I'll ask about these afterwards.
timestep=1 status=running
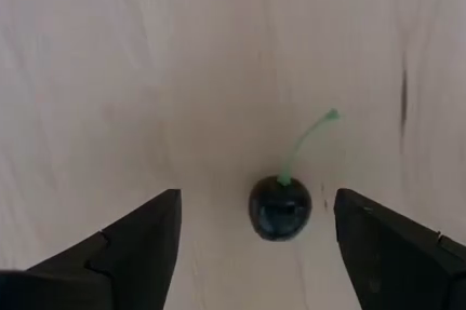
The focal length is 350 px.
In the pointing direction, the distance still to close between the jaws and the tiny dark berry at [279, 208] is 15 millimeters.
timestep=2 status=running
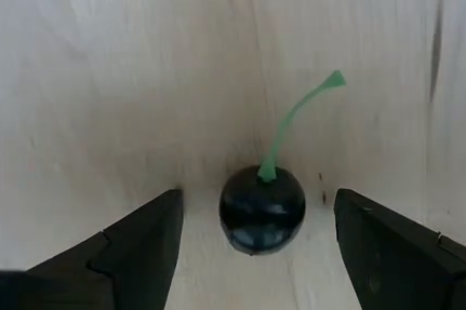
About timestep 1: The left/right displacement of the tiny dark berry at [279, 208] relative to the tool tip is 8 millimeters right.
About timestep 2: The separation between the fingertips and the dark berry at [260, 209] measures 20 millimeters.
